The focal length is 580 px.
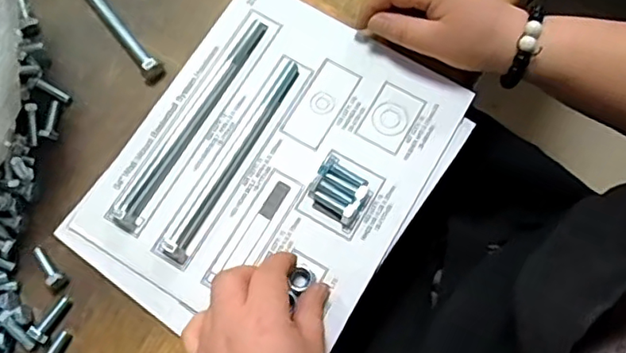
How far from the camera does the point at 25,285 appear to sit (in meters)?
0.381

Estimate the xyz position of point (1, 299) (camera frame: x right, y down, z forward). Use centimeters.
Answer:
(-20.2, 8.0, 37.4)

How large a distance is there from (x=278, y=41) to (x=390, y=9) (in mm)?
85

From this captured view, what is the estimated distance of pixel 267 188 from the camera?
390mm

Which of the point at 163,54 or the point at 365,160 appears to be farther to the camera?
the point at 163,54

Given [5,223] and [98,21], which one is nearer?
[5,223]

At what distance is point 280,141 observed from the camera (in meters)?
0.398

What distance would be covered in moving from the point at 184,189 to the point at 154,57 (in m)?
0.106

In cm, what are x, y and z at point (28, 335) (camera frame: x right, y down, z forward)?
(-18.1, 10.1, 36.8)

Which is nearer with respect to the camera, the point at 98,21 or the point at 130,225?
the point at 130,225

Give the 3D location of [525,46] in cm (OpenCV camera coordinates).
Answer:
(13.6, -8.3, 36.9)

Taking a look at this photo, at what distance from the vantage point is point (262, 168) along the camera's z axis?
1.294 feet

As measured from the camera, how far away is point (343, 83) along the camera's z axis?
1.344ft

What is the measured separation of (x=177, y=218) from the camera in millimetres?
385

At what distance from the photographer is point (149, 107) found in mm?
418

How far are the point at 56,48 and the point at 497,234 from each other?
1.198 ft

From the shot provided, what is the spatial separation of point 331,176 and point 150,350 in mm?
162

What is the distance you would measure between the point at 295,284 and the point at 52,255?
165 mm

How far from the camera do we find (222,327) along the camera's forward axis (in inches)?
12.39

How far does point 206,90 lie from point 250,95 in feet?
0.106

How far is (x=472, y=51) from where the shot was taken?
37.6cm
